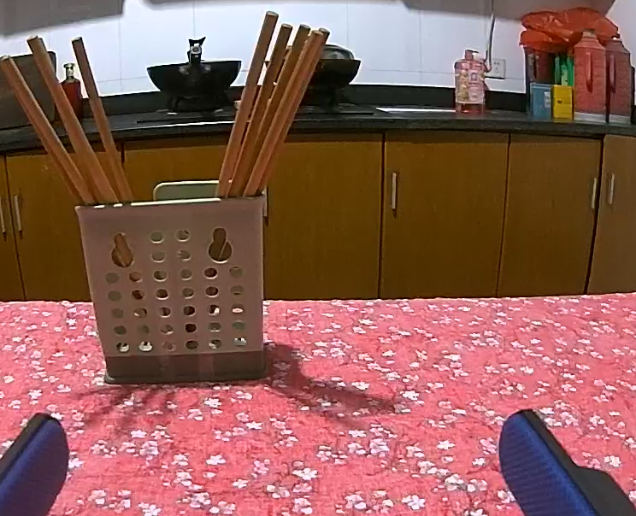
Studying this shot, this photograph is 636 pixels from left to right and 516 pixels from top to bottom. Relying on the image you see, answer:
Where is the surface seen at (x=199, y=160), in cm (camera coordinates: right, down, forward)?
(-33.4, -28.0, 145.2)

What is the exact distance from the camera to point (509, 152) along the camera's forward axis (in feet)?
5.146

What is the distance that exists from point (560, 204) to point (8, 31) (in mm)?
2208

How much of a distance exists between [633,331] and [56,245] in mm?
1498

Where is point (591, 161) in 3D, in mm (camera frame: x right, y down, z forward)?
(944, -336, 1612)

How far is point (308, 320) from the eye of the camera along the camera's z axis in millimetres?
500

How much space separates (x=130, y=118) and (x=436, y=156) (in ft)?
3.274

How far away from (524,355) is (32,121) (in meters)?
0.430

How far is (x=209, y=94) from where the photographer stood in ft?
5.302

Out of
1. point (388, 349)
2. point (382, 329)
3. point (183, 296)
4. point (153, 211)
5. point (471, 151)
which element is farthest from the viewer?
point (471, 151)

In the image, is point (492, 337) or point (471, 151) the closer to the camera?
point (492, 337)

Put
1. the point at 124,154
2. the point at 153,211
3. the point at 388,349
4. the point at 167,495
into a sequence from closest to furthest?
the point at 167,495 → the point at 153,211 → the point at 388,349 → the point at 124,154

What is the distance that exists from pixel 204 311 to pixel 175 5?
1.822 meters

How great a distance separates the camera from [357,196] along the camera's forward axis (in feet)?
5.082

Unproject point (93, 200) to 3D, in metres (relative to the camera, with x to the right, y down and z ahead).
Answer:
(-0.153, -0.040, 0.335)

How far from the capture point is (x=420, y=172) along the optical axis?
1.551m

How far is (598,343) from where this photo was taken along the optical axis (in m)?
0.453

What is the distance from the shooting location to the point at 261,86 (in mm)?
310

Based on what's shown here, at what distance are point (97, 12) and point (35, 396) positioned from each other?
1.900 meters

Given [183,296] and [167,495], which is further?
[183,296]

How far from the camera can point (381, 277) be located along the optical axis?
1.639 metres

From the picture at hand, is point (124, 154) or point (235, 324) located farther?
point (124, 154)

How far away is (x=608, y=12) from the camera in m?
1.897
